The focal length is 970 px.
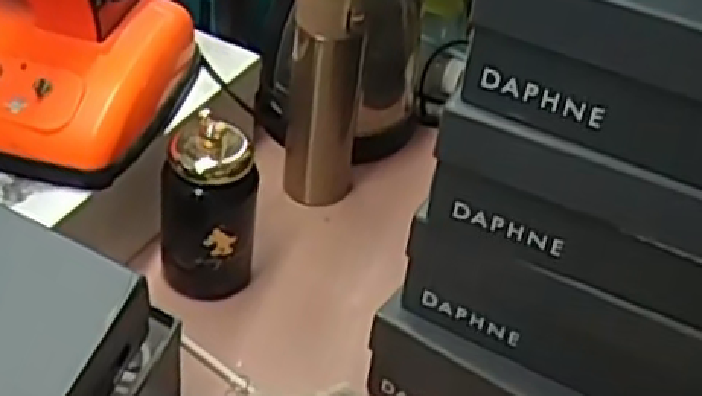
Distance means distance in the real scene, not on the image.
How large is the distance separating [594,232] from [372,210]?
364 mm

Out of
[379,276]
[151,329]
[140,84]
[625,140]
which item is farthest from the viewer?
[379,276]

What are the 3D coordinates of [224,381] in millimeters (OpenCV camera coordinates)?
(-99, 144, 763)

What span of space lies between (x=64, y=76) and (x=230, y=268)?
0.206 meters

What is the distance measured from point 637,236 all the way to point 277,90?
462 millimetres

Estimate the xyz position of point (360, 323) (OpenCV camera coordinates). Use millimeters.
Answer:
(8, 109, 850)

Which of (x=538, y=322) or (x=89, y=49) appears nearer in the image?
(x=538, y=322)

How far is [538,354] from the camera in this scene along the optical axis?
2.197 ft

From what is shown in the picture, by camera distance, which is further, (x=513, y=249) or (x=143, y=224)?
(x=143, y=224)

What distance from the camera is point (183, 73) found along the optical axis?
858 mm

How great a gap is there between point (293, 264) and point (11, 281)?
1.051ft

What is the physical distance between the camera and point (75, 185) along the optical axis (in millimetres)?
737

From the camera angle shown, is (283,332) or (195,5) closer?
(283,332)

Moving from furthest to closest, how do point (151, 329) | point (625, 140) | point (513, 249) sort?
1. point (151, 329)
2. point (513, 249)
3. point (625, 140)

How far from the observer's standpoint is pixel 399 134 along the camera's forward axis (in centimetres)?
100.3

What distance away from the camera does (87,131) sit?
738mm

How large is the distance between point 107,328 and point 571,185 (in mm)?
290

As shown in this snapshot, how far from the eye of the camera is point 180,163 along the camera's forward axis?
29.29 inches

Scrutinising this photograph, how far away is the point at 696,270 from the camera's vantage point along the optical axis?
57.2cm

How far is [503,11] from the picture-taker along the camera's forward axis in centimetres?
53.3

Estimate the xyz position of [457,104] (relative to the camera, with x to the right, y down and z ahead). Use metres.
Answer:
(0.064, -0.056, 0.583)

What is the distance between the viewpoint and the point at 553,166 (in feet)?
1.888

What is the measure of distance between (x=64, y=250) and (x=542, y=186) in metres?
0.295
